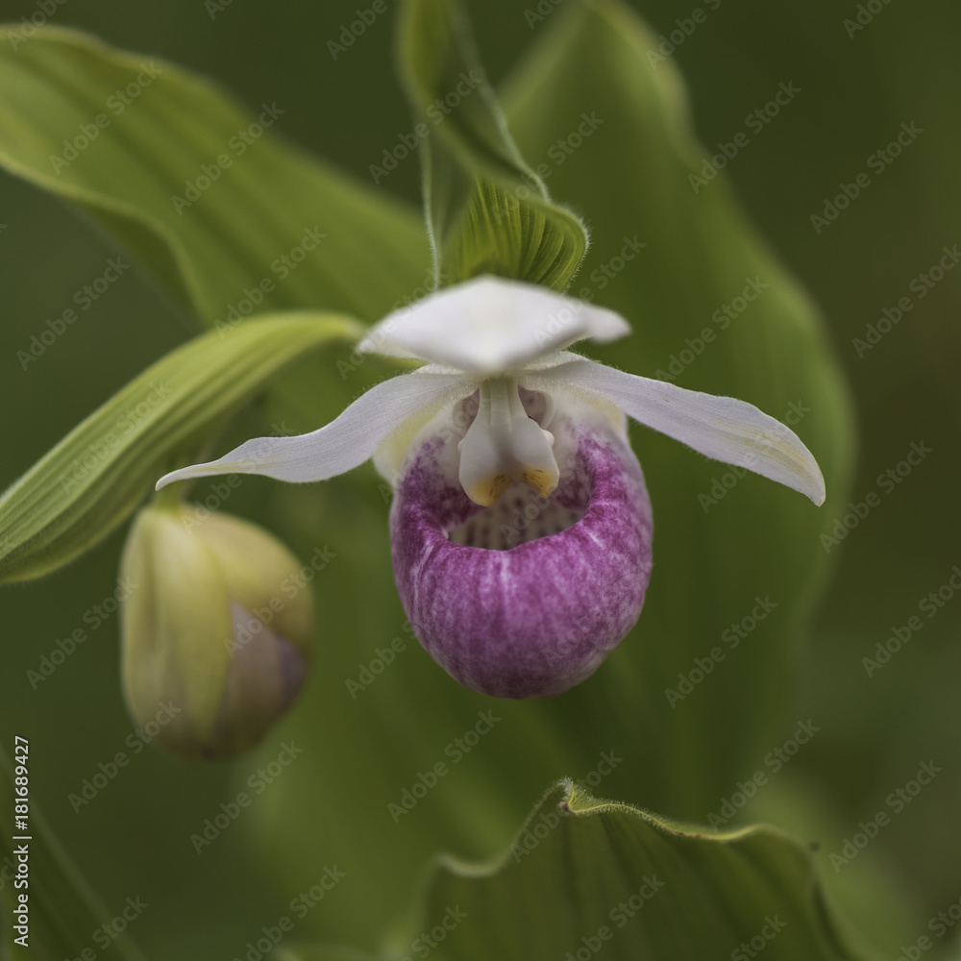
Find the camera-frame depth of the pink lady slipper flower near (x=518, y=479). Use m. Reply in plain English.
The pink lady slipper flower near (x=518, y=479) has a depth from the camera of 0.167 meters.
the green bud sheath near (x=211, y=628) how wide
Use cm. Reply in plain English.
To fit around the green bud sheath near (x=211, y=628), the fingers should spread 2.4 centimeters.
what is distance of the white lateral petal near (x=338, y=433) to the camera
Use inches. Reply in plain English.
The z-distance from the camera to the white lateral petal near (x=338, y=433) is 6.3 inches.
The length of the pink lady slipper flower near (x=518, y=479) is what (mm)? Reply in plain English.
Taking its longest dimension, the pink lady slipper flower near (x=518, y=479) measures about 71 millimeters.
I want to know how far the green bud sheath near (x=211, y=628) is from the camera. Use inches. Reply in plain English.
From the viewpoint of this photo, the green bud sheath near (x=211, y=628) is 7.2 inches away.
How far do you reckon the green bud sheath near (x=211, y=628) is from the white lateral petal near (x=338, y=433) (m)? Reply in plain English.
distance from the green bud sheath near (x=211, y=628) to the white lateral petal near (x=338, y=433) is roughly 0.038 meters
